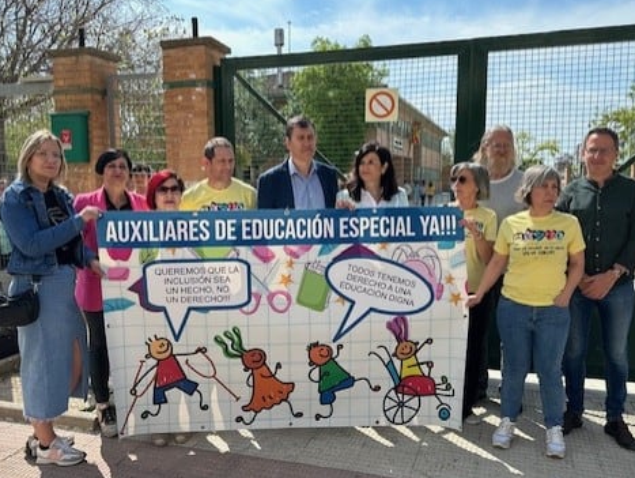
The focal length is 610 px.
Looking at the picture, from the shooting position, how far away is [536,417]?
14.3ft

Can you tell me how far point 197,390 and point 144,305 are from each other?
2.07 feet

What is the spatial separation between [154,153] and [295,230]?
2.98 metres

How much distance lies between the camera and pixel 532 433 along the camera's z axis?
4.09 m

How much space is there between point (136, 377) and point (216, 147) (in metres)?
1.55

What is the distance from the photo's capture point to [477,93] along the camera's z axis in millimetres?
4915

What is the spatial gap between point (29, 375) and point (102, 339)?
57 cm

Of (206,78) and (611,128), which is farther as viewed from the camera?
(206,78)

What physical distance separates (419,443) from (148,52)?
534 inches

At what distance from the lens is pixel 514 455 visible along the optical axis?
3.77 metres

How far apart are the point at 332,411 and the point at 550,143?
265 cm

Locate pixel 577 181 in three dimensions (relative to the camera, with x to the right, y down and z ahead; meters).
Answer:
(1.67, -0.37, 3.99)

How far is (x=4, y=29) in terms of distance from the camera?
12232mm

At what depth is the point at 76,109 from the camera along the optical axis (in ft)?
20.5

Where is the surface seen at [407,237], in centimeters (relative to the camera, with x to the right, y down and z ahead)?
(55, -1, 379)

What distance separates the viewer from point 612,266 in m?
3.78

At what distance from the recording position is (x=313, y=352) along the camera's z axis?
3.86 metres

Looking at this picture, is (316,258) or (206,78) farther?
(206,78)

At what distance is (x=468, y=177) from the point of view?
390 centimetres

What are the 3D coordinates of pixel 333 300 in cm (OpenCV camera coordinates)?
(10, 38, 383)
